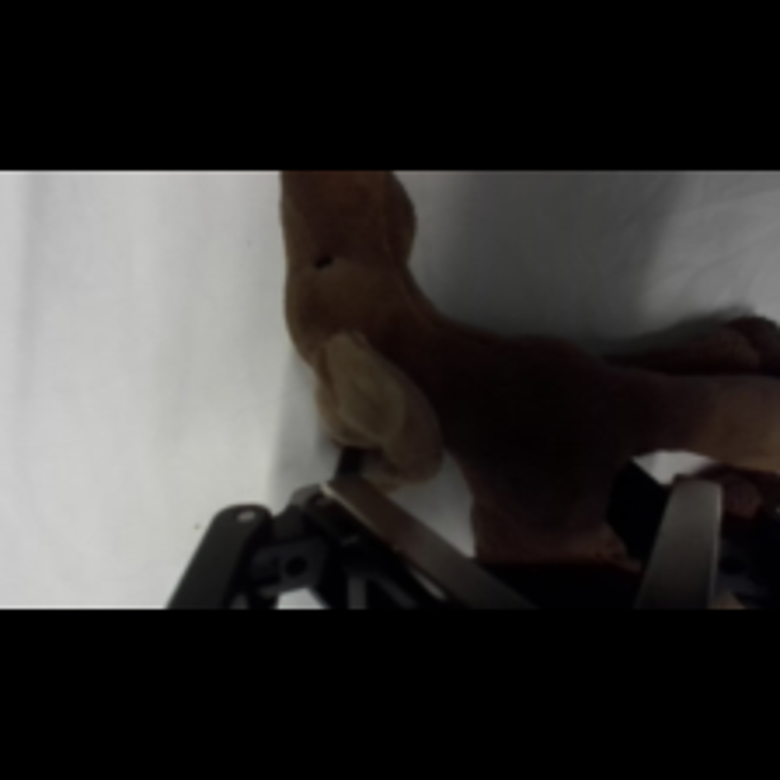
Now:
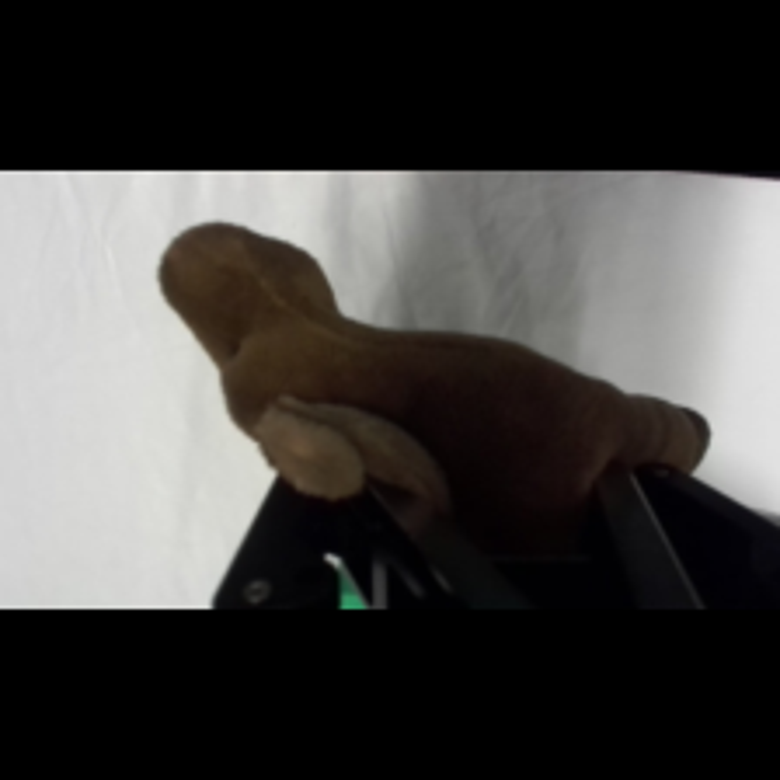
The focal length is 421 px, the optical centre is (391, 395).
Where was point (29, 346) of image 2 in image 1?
out of view
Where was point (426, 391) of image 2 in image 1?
moved
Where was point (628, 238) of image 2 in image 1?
out of view
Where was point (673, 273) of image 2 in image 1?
out of view
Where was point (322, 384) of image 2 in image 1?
moved
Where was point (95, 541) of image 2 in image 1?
out of view
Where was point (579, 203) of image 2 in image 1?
out of view
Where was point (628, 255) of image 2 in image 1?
out of view
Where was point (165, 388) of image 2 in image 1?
[14, 514]
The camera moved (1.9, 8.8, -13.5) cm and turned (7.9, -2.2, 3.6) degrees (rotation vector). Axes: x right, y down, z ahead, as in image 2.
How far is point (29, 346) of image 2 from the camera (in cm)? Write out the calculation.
Same point in image 1: out of view, so can't triangulate
Estimated depth ≈ 30.6 cm
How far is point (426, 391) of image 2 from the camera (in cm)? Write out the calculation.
Same point in image 1: it moved, so can't triangulate
Estimated depth ≈ 11.0 cm
